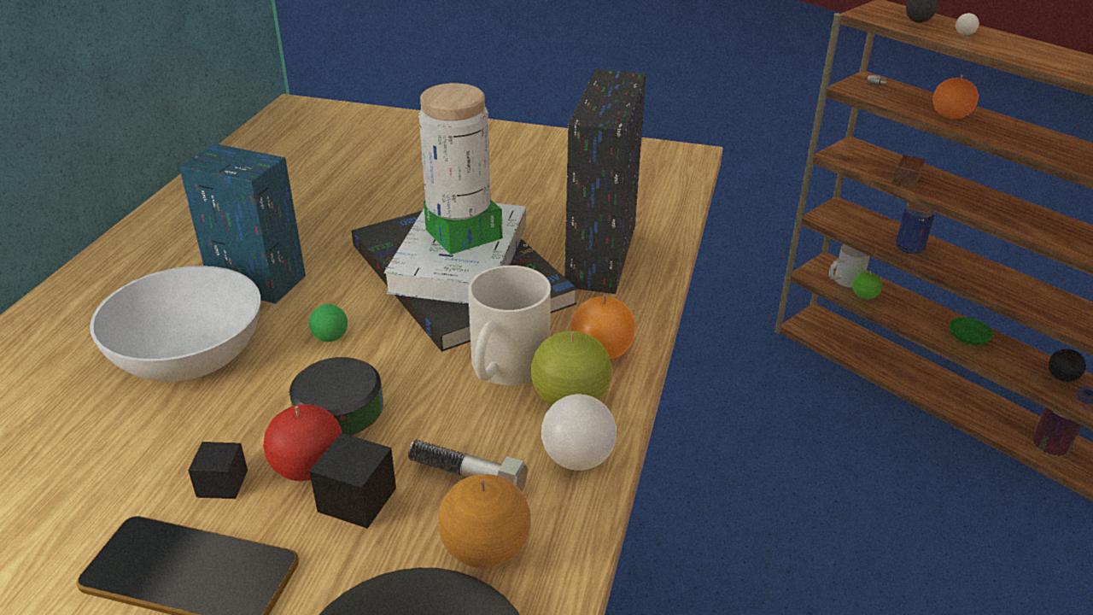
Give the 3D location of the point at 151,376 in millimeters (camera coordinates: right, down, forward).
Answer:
(-375, 65, 882)

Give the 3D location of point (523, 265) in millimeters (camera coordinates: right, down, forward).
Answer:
(-26, -49, 1066)

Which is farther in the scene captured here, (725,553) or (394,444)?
(725,553)

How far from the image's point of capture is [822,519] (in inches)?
71.36

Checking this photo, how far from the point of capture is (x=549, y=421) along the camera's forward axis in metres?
0.807

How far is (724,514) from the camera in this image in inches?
71.71

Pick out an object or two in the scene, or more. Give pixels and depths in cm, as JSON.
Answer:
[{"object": "ball", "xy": [328, 323], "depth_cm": 95.6}, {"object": "cube", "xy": [218, 470], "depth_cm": 78.1}]

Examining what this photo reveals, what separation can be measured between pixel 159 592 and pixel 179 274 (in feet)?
1.268

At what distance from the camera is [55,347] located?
0.971 m

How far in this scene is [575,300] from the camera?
1047mm

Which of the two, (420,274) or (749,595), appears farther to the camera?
(749,595)

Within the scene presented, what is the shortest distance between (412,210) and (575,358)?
443 mm

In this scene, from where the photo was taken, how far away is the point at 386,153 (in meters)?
1.344

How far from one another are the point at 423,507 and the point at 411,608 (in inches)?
4.23

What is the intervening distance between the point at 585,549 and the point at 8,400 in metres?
0.583

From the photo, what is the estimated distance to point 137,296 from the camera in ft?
3.183

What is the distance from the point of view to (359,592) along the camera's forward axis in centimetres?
70.6
